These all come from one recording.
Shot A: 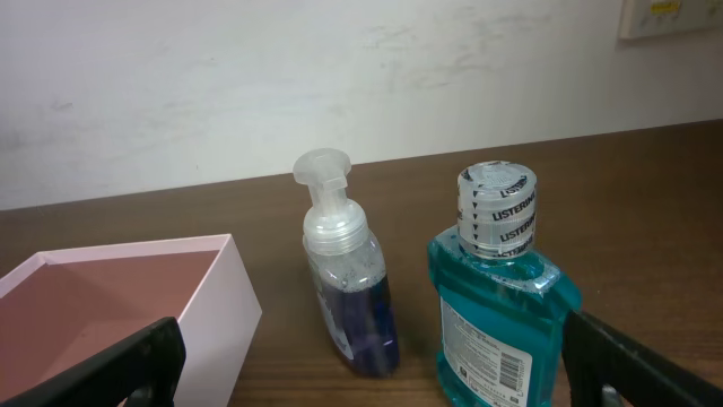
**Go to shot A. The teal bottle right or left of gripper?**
right

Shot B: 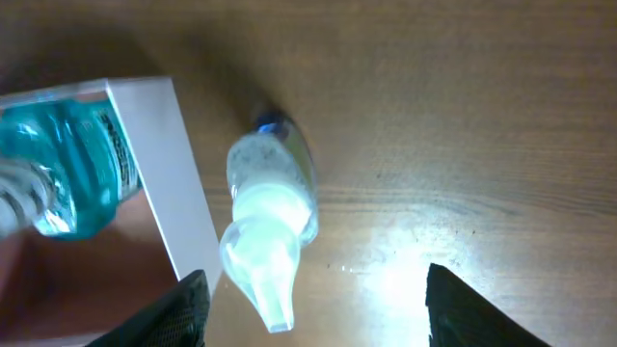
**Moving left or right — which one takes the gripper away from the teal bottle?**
right

